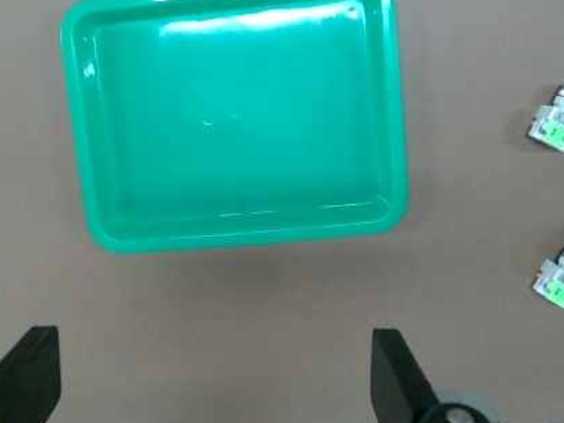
Prompt: What is the fingertip distance to the green tray near <236, 106>?
a. 0.405m b. 0.641m
Response: a.

